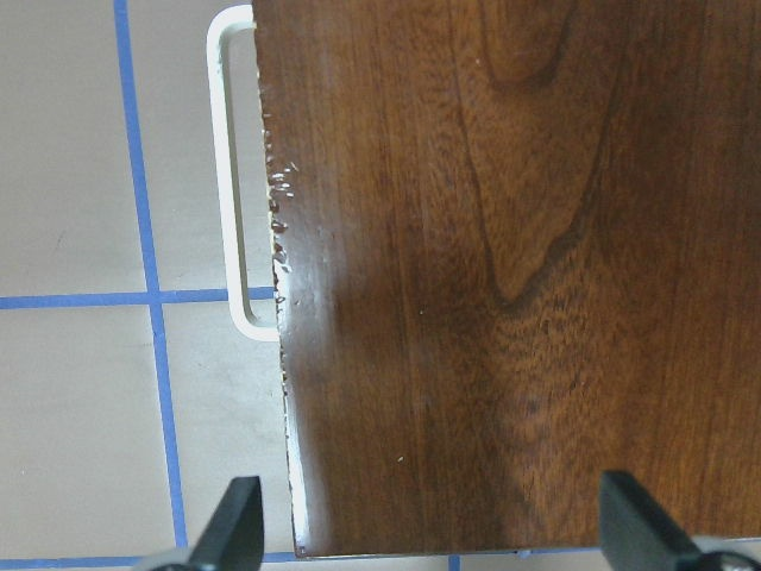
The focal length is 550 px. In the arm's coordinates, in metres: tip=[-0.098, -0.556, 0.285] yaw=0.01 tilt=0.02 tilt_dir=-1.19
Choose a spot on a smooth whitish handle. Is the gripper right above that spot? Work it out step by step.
Smooth whitish handle: pixel (236, 18)
Going straight down, the gripper lands at: (412, 396)
Error right in the image: about -0.079 m
Error up in the image: about 0.172 m
Image right, in the arm's axes = (cos(yaw), sin(yaw)) = (cos(0.01), sin(0.01)) = (1.000, 0.010)
Image up, in the arm's axes = (-sin(yaw), cos(yaw)) = (-0.010, 1.000)
Move = error right * image right + error up * image up = -0.079 * (1.000, 0.010) + 0.172 * (-0.010, 1.000) = (-0.081, 0.171) m
New position = tip + move = (-0.098, -0.556) + (-0.081, 0.171) = (-0.179, -0.385) m
Length of the move = sqrt((-0.081)^2 + 0.171^2) = 0.189 m
Lined up (within 0.02 m)? 0.189 >= 0.02, so no
